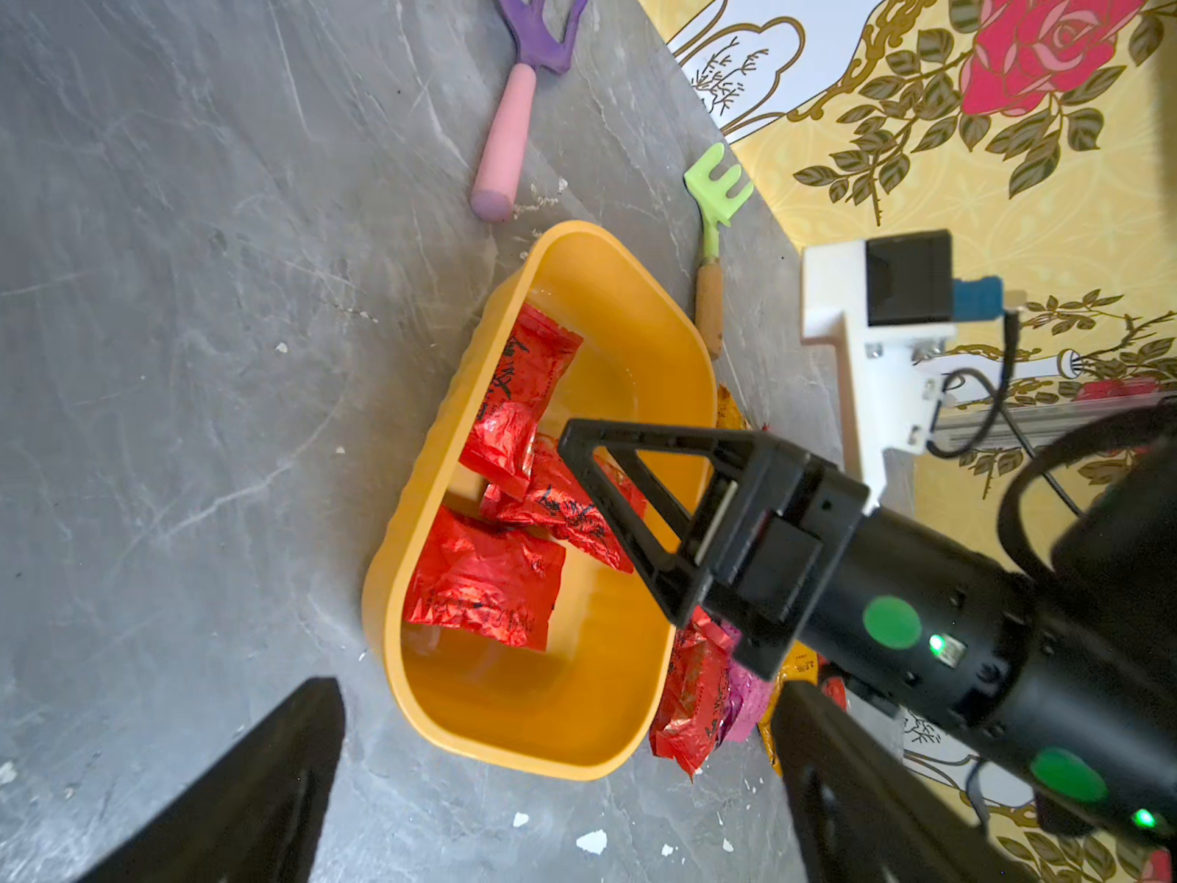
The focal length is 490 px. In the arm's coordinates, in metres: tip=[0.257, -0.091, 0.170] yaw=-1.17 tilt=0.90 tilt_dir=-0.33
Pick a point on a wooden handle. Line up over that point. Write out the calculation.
Wooden handle: pixel (710, 274)
Where the gripper would land: (313, 597)
Gap right in the image ≈ 0.305 m
Gap up in the image ≈ 0.224 m
Image right, in the arm's axes = (cos(yaw), sin(yaw)) = (cos(-1.17), sin(-1.17)) = (0.390, -0.921)
Image up, in the arm's axes = (-sin(yaw), cos(yaw)) = (0.921, 0.390)
Move = gap right · image right + gap up · image up = 0.305 · (0.390, -0.921) + 0.224 · (0.921, 0.390) = (0.325, -0.194) m
Goal = tip + move = (0.257, -0.091) + (0.325, -0.194) = (0.582, -0.285) m
Distance to move = √(0.325² + (-0.194)²) = 0.378 m
Lined up before moving (within 0.02 m)? 0.378 ≥ 0.02, so no
